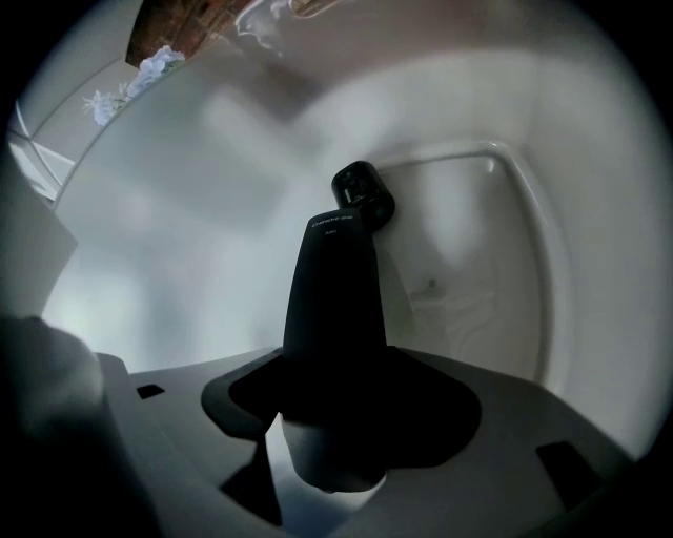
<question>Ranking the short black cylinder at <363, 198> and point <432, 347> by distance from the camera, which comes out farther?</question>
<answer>The short black cylinder at <363, 198></answer>
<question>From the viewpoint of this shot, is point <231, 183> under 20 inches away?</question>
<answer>Yes</answer>
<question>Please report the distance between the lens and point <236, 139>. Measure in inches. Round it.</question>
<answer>7 inches</answer>
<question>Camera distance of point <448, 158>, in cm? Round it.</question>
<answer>14 centimetres</answer>
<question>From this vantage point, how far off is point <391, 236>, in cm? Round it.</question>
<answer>15 centimetres</answer>
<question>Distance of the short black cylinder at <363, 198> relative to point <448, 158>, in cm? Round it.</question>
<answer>12 centimetres</answer>
